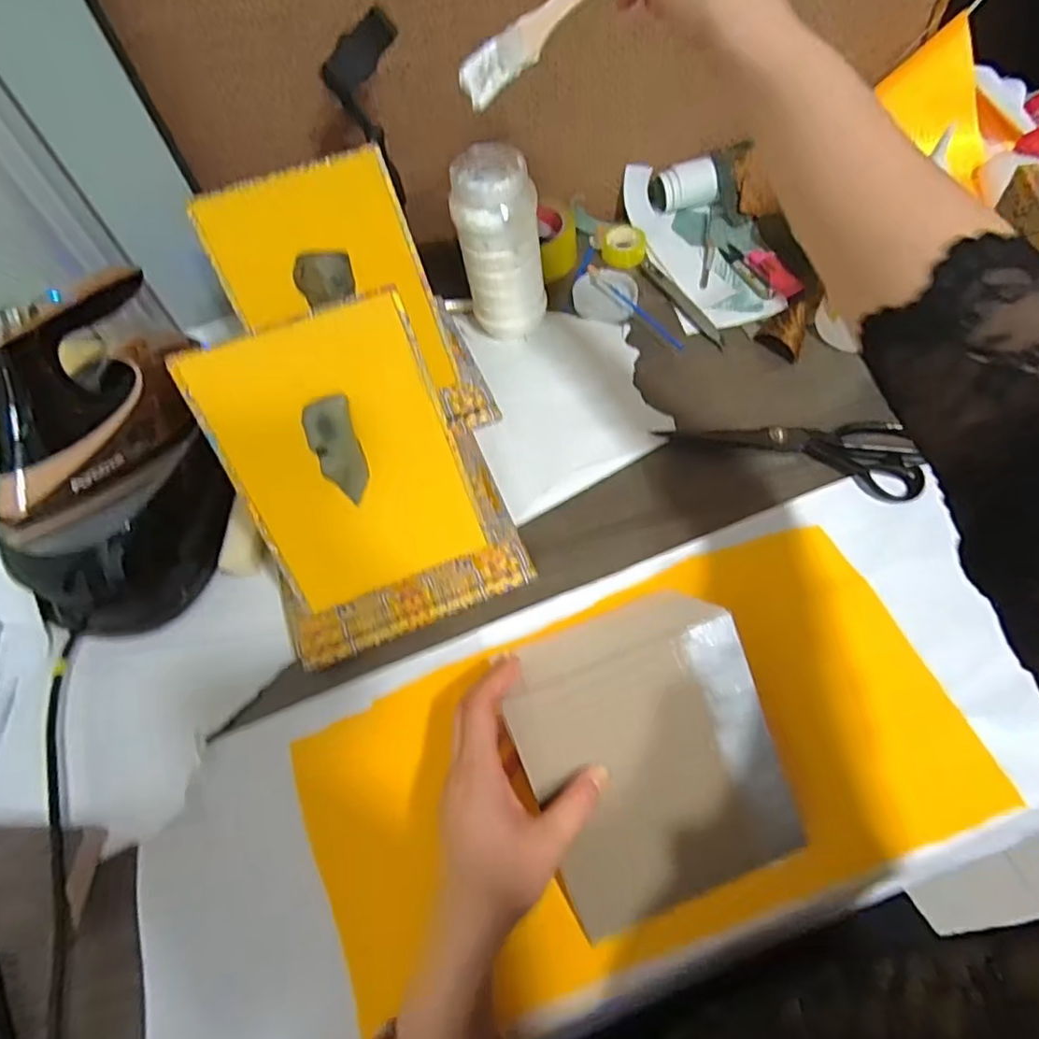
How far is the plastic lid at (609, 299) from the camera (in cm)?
67.4
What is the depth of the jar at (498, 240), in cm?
59.3
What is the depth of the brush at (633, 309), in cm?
64.9
